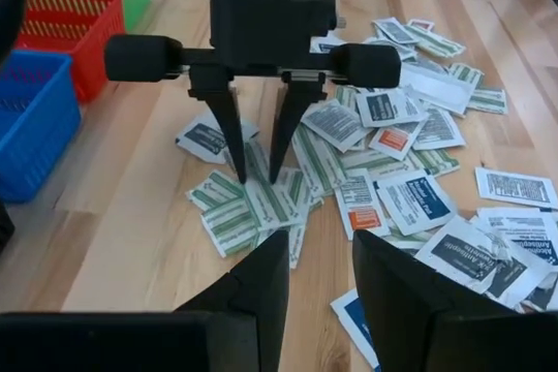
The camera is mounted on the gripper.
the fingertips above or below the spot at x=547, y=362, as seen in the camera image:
above
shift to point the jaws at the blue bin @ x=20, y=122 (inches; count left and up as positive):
[+7.2, +0.9]
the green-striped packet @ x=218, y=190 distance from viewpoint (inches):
10.1
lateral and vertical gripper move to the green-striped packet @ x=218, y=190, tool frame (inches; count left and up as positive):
[+2.6, -1.3]
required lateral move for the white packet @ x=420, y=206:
right
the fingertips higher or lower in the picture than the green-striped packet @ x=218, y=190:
lower
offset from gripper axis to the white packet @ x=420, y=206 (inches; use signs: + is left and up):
[-3.4, -1.8]
